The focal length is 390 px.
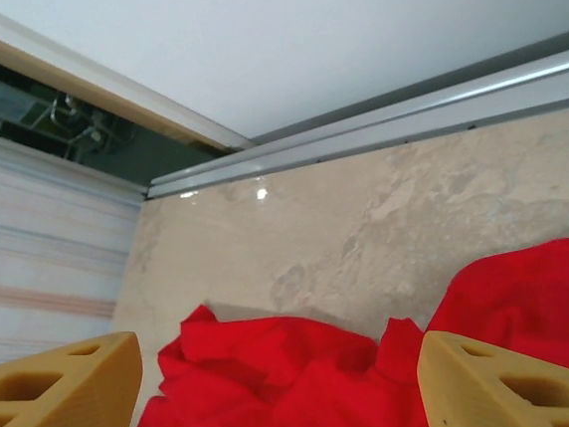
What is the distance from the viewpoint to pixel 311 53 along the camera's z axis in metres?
0.406

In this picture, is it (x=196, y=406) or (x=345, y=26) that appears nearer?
(x=345, y=26)

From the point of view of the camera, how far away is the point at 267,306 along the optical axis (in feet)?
1.428

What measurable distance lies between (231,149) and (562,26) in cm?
50.4

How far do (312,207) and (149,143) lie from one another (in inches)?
111.14

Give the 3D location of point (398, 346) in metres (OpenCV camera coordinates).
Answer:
(0.083, 0.097, 0.286)

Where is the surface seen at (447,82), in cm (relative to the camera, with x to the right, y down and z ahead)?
(16.9, -13.7, 40.7)

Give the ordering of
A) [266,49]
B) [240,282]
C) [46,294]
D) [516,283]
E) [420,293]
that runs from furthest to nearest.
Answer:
[46,294] → [240,282] → [266,49] → [420,293] → [516,283]

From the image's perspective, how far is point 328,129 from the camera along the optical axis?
1.507 ft

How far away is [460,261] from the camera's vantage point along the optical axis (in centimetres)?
29.3

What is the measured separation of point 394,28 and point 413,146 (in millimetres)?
107

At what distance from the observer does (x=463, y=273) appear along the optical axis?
279 mm

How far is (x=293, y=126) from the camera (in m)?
0.587

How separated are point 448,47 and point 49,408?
400mm

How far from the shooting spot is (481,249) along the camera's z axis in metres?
0.284

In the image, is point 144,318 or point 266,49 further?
point 144,318

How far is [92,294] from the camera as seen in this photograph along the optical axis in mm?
781

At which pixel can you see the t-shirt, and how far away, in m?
(309, 380), 0.328 m
